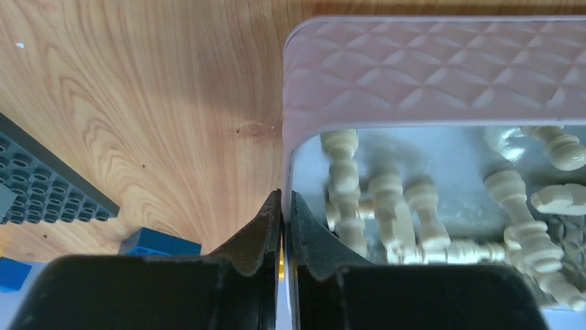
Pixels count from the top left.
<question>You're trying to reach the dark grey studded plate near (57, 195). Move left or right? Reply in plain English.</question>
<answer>Compared with the jaws, the dark grey studded plate near (57, 195) is off to the left.</answer>
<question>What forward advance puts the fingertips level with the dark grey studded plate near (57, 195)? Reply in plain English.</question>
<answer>Ignoring sideways offset, the dark grey studded plate near (57, 195) is ahead of the fingertips along the tool axis by 42 mm.</answer>
